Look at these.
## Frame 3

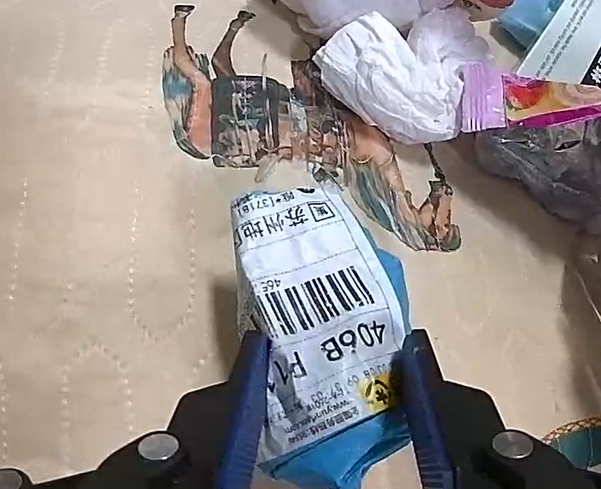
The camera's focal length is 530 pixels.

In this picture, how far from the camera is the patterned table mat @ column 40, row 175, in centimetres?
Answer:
Somewhere near 15.6 centimetres.
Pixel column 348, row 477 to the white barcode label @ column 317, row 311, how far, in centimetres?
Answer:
It comes to 3.9 centimetres.
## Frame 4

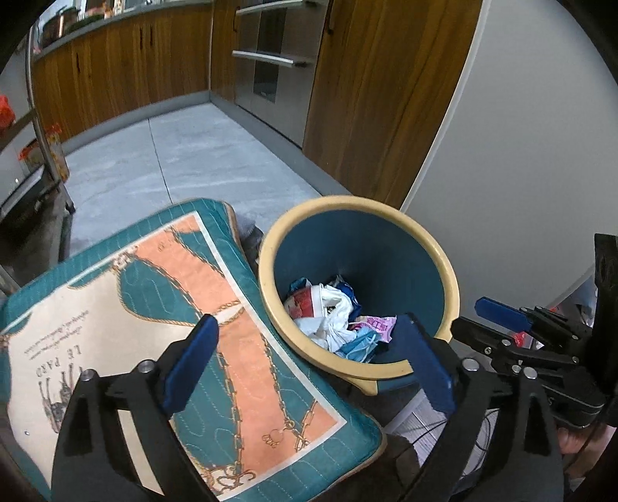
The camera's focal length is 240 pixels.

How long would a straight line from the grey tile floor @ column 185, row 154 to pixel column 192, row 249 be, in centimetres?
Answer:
My estimate is 77.7 centimetres.
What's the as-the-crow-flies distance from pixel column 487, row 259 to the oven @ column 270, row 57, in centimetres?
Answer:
approx 80.1 centimetres
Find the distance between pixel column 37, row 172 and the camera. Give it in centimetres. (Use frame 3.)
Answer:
Maybe 15.6 centimetres.
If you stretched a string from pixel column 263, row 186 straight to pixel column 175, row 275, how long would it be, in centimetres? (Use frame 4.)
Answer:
Around 56.0 centimetres.
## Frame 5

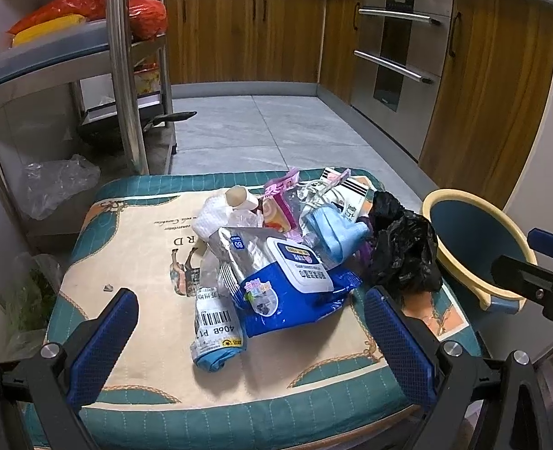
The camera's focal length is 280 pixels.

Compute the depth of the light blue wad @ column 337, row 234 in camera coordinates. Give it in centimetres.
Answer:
Close to 31.3 centimetres.
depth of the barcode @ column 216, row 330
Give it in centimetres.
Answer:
It's about 22.3 centimetres away.
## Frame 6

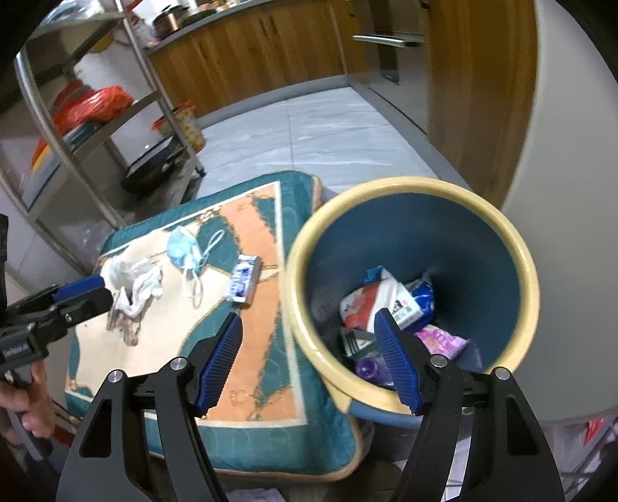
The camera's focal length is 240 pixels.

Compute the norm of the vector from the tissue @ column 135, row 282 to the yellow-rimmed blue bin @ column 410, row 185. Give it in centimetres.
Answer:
Roughly 41.0 centimetres.
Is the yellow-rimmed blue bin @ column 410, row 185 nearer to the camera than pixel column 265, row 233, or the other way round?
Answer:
The yellow-rimmed blue bin @ column 410, row 185 is closer to the camera.
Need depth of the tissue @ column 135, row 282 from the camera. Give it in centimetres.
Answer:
It's roughly 29.2 centimetres from the lens.
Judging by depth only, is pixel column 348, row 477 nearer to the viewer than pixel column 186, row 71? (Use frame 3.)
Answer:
yes
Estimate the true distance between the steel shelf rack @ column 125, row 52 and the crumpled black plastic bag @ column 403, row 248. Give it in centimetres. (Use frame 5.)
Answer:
That's roughly 45.8 centimetres.
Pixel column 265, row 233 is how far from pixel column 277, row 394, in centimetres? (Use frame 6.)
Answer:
Best guess: 19.7 centimetres.
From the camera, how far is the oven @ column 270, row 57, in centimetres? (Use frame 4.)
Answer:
Maybe 56.6 centimetres.
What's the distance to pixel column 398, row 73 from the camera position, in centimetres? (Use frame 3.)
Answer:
About 18.9 centimetres from the camera.
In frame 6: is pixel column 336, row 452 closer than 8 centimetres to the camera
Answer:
no
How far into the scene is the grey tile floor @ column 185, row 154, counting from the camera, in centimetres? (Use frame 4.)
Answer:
About 83.9 centimetres from the camera.
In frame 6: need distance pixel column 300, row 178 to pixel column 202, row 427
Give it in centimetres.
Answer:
About 37.5 centimetres, straight-line.
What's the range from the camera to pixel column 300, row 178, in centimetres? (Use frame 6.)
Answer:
It's about 37.9 centimetres away.
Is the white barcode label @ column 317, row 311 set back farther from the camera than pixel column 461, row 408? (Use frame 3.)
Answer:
yes
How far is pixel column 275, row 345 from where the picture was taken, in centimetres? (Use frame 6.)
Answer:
21.3 centimetres, roughly.
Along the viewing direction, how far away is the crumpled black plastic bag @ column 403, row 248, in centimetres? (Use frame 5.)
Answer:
It's 27.1 centimetres away.
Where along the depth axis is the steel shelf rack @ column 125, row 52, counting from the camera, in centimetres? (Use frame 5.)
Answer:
The steel shelf rack @ column 125, row 52 sits about 31.7 centimetres away.
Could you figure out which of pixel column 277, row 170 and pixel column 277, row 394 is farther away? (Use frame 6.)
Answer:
Pixel column 277, row 170 is more distant.
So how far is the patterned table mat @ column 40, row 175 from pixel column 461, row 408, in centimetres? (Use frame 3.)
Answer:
Estimated: 14.2 centimetres.
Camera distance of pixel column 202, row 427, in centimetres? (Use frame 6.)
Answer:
About 17.3 centimetres from the camera.
